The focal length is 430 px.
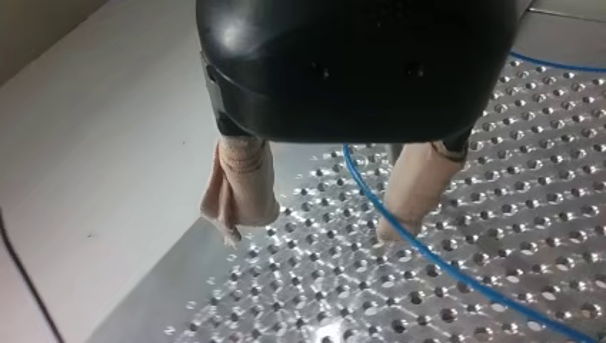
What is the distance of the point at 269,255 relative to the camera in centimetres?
29.9

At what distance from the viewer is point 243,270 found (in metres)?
0.296

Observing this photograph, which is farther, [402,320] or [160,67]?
[160,67]

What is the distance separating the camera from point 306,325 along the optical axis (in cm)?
26.3

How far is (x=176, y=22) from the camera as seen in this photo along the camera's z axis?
1.818 m

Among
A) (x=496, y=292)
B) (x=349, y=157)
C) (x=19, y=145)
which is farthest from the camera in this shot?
(x=19, y=145)

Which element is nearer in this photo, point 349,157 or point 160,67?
point 349,157

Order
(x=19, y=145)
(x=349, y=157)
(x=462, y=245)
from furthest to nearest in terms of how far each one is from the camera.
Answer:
1. (x=19, y=145)
2. (x=349, y=157)
3. (x=462, y=245)

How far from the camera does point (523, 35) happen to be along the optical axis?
0.370 metres

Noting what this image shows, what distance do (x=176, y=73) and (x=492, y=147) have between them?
56.80 inches

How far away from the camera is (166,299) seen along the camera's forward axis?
29.7 cm

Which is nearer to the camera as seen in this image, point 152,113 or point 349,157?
point 349,157

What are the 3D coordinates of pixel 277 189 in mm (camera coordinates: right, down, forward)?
(-23, 3, 334)

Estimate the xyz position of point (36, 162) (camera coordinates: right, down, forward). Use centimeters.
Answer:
(-89.7, -7.5, 144.0)

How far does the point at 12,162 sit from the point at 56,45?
743mm

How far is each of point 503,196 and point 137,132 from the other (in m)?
1.217

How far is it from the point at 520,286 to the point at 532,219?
0.152 ft

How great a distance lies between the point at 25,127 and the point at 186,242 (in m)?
1.593

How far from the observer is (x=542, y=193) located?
0.277 metres

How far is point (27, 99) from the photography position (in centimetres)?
170.7

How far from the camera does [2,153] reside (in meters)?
1.522

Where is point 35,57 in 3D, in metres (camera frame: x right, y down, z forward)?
(-1.273, -0.593, 2.029)

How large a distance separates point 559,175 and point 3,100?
6.657ft
